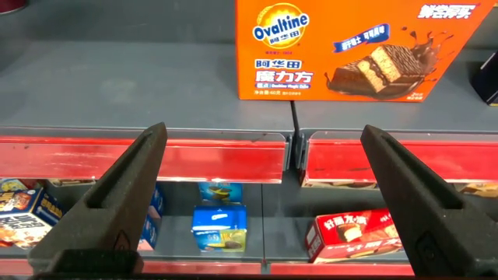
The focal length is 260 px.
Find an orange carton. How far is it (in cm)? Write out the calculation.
Position in the image: (354, 50)
Edges: (236, 51), (460, 51)
Span in the image = 460 - 236 = 224 px
Physical span ~ 17.5 cm
Distance = focal length * physical span / span in the image = 260 * 17.5 / 224 = 20.3 cm
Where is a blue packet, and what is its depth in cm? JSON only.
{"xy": [220, 228], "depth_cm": 46.7}
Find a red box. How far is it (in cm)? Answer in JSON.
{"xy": [354, 232], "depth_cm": 47.5}
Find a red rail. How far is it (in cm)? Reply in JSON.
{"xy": [218, 159], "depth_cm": 22.3}
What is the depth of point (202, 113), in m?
0.233
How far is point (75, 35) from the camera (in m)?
0.315
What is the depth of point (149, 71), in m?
0.271
